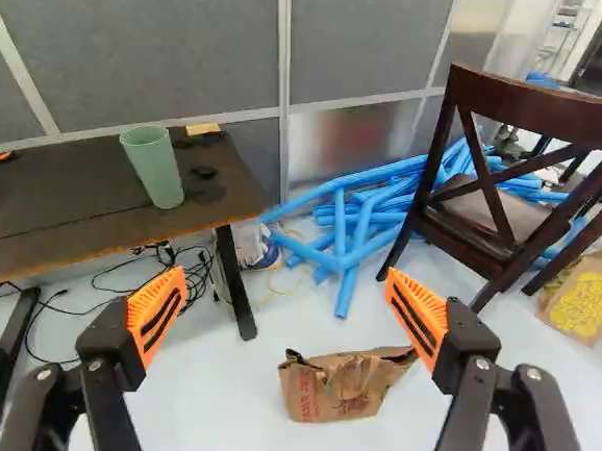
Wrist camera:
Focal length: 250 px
1. Need to know the nearer one: the green container located at (162, 171) or the black table leg located at (248, 329).
the green container
2. Do you know how wide the green container located at (162, 171) is?
0.081 m
3. For this image, determine the depth of the brown paper bag located at (335, 386).
0.696 m
